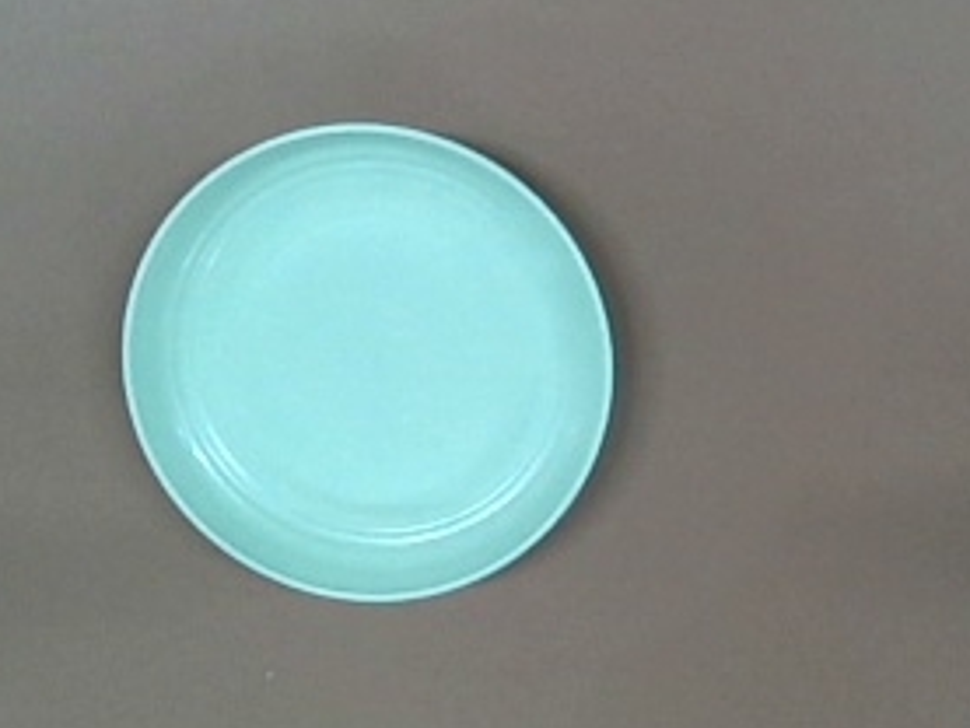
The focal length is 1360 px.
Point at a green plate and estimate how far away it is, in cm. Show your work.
Position in the image: (369, 362)
Edges: (124, 362), (614, 362)
Apparent size = 614 − 124 = 490 px
Real size ≈ 19.9 cm
Depth = focal length × real size / apparent size = 1360 × 19.9 / 490 = 55.2 cm
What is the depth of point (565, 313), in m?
0.55
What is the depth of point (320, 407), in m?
0.57
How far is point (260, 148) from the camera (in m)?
0.53
